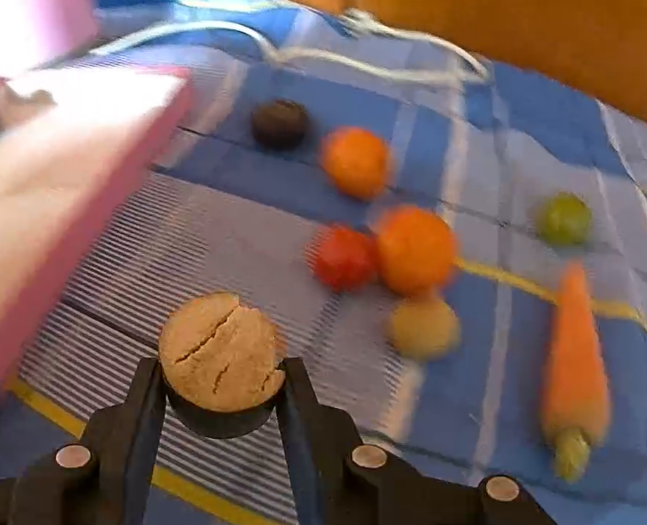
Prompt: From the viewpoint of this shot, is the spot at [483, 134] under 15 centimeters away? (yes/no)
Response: No

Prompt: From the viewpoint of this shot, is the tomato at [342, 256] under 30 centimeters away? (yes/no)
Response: Yes

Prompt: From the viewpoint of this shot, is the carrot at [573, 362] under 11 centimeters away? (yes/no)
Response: No

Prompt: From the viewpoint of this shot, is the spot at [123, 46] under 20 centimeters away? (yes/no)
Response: No

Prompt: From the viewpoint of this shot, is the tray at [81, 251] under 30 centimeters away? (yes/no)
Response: Yes

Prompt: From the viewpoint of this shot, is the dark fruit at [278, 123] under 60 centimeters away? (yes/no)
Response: Yes

